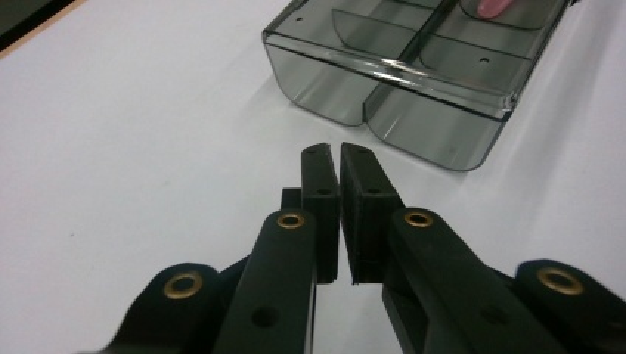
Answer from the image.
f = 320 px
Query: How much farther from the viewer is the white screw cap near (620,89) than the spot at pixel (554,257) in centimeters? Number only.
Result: not found
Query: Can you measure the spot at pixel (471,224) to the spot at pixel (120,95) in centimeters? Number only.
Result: 25.0
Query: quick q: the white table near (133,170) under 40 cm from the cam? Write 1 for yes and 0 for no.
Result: 1
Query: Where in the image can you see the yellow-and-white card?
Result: not in the image
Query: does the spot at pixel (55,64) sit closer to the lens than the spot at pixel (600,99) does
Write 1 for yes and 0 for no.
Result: 0
